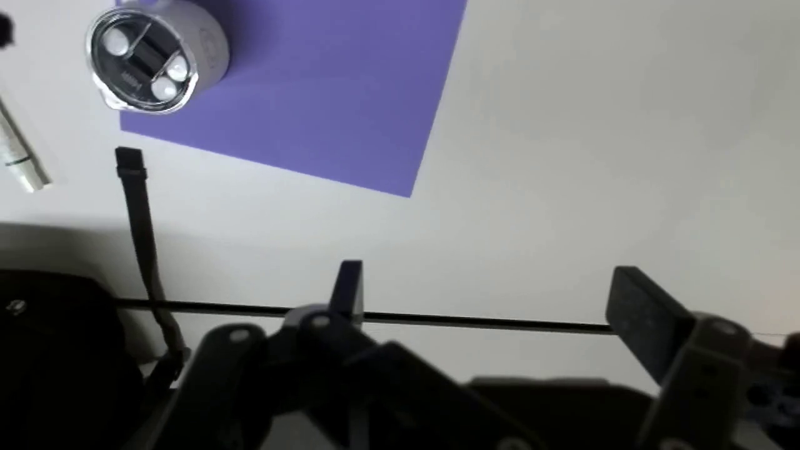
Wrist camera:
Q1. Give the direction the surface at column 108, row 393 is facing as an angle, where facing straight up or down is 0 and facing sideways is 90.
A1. 89°.

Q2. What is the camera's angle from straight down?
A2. 30°.

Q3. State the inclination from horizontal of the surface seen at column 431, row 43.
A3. 1°.

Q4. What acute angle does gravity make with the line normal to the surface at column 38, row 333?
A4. 84°.

